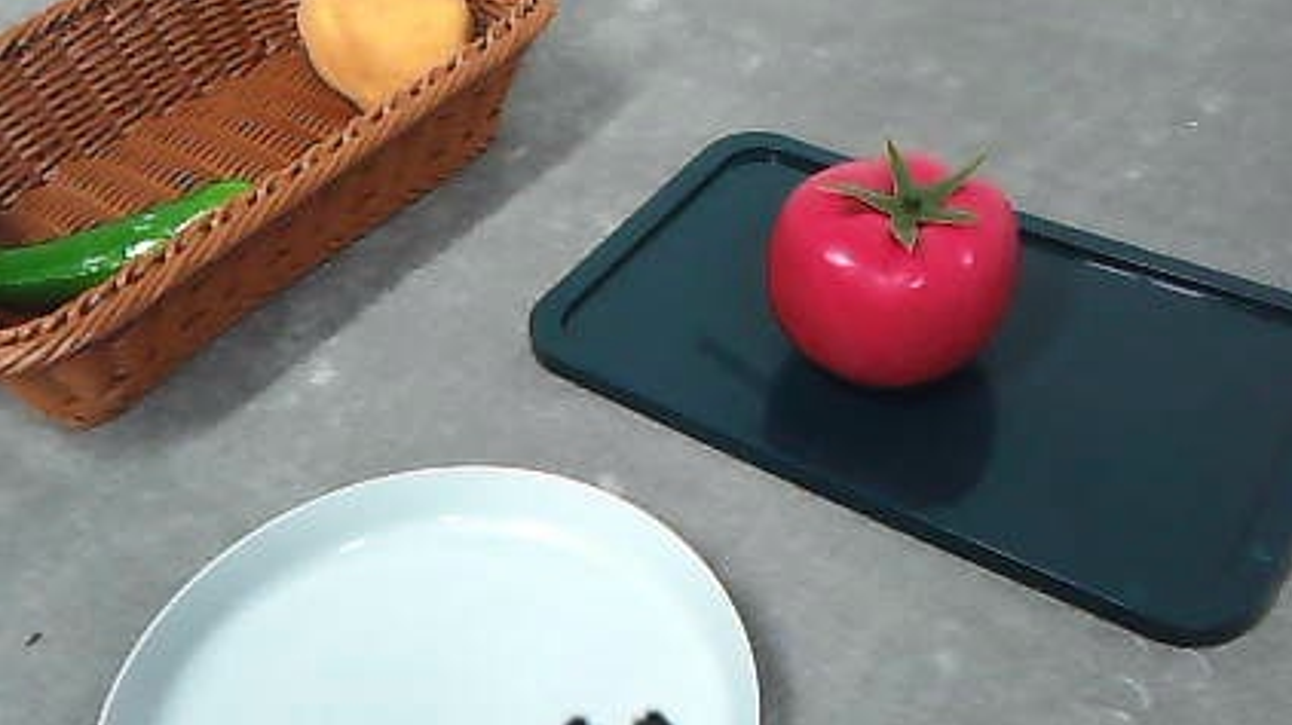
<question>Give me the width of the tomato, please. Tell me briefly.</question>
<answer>Approximately 3.1 inches.</answer>
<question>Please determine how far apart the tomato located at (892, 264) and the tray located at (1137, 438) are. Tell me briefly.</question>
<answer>approx 4.0 inches</answer>
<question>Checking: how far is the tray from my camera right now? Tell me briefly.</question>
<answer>Close to 17.8 inches.</answer>
